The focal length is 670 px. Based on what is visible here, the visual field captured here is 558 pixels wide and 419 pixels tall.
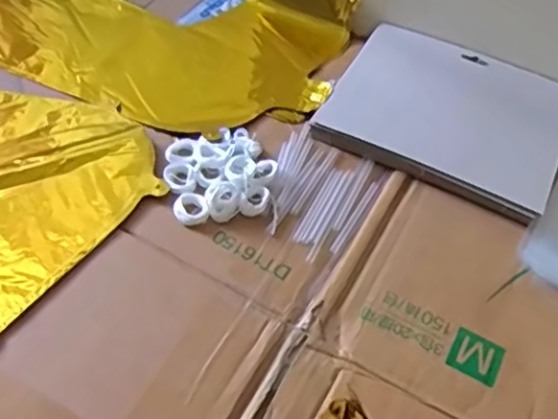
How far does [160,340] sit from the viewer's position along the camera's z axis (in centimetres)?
44.6

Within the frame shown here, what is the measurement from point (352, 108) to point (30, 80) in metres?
0.293

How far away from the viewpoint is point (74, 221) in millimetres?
496

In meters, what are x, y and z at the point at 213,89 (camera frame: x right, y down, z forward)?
(-0.060, -0.109, 0.603)

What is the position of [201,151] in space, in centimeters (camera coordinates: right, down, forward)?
(-6.4, -4.7, 54.3)

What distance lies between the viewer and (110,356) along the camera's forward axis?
436mm

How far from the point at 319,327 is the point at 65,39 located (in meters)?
0.380

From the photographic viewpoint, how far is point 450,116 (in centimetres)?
61.5

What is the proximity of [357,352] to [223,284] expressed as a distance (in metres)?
0.105

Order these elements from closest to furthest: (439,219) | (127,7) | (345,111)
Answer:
1. (439,219)
2. (345,111)
3. (127,7)

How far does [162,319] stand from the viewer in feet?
1.496

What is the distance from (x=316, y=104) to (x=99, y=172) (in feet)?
0.667

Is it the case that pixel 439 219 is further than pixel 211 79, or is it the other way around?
pixel 211 79

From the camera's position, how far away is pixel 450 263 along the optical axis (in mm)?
513

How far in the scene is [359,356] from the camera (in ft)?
1.498

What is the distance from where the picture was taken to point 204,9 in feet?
2.251

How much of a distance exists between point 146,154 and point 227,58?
151 millimetres

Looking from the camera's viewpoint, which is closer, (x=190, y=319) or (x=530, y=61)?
(x=190, y=319)

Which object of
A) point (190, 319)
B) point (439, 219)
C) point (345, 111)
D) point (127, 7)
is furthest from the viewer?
point (127, 7)

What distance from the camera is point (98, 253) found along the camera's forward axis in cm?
48.4

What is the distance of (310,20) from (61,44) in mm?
249

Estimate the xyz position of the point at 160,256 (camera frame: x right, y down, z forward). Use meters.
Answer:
(-0.088, 0.035, 0.488)
